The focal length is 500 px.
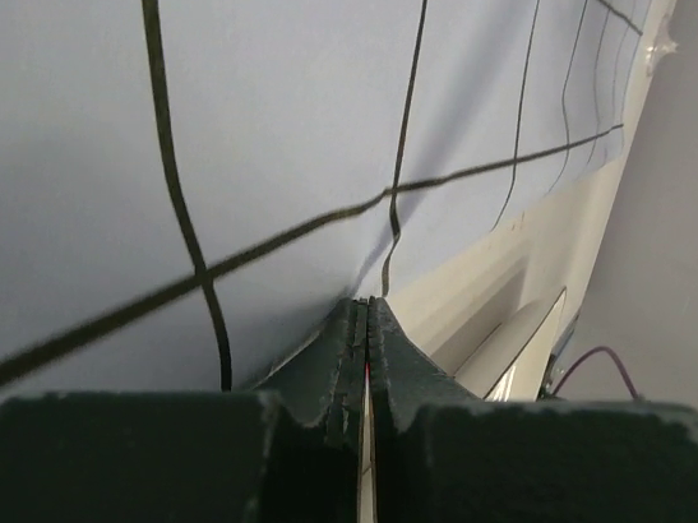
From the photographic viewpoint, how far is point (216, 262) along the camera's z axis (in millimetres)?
100

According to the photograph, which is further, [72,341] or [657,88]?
[657,88]

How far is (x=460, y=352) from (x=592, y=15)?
204 mm

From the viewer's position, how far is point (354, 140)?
0.127 m

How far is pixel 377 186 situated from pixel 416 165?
0.073 ft

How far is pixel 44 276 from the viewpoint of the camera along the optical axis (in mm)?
74

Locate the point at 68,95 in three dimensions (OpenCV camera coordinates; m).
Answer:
(-0.039, -0.023, 0.069)

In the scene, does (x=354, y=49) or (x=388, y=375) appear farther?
(x=354, y=49)

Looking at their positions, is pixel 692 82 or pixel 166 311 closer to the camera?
pixel 166 311

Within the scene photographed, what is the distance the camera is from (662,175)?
2.247 ft

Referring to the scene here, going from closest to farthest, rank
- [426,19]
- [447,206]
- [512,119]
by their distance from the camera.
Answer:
[426,19]
[447,206]
[512,119]

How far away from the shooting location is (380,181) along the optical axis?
0.469 ft

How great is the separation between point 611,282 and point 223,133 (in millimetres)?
803

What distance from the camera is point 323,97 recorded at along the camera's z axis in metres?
0.112

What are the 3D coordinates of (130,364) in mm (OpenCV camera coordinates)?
(-39, 18, 92)

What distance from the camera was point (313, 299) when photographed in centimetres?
13.4

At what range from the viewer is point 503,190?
0.776ft

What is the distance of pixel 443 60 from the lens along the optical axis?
15.1 cm

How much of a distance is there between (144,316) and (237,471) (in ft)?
0.219

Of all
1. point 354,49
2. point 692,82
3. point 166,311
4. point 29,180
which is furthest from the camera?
point 692,82

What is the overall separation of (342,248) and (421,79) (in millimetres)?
55

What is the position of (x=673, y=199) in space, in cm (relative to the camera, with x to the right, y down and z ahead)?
(46.0, -8.8, 68.7)

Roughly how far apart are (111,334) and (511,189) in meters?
0.206
